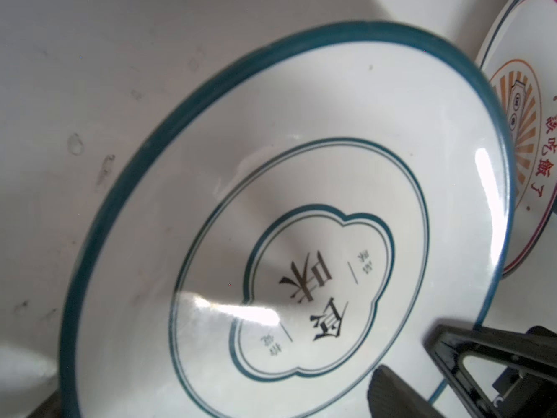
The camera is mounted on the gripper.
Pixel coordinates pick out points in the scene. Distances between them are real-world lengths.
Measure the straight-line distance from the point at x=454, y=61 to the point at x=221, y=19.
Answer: 0.077 m.
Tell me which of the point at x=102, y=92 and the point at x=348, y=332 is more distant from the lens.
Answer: The point at x=348, y=332.
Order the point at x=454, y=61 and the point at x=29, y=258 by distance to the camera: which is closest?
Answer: The point at x=29, y=258.
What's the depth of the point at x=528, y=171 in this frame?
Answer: 0.269 m.
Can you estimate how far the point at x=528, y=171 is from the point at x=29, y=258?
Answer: 0.339 m.
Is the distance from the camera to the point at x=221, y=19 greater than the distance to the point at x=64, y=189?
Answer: Yes.
